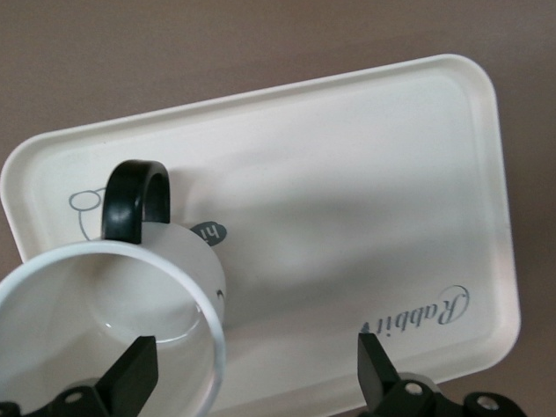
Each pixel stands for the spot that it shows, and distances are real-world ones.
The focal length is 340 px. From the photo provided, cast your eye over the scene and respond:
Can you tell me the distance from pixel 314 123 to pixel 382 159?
0.05 meters

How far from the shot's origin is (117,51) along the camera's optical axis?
7.97 inches

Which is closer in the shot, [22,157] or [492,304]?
[22,157]

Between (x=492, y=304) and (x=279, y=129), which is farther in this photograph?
(x=492, y=304)

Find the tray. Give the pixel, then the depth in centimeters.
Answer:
(348, 174), 22.3 centimeters

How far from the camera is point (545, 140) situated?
0.776 ft

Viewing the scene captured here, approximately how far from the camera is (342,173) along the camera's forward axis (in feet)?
0.73

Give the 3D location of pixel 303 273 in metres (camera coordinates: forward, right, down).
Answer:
(0.228, 0.017, 0.043)

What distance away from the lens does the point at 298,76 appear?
215 mm

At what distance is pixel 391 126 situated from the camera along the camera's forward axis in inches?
8.73

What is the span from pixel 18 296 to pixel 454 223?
0.25 meters

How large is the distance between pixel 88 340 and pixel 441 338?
23.5 cm

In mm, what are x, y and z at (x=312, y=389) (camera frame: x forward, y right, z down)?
(239, 25, 128)

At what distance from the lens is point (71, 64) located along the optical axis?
20.1 centimetres

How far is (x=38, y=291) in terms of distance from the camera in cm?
14.8

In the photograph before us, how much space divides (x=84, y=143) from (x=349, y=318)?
205 millimetres

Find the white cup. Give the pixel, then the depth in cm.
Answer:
(102, 305), 21.5 cm

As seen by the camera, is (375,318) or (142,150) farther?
(375,318)

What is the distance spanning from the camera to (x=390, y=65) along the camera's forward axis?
0.21m
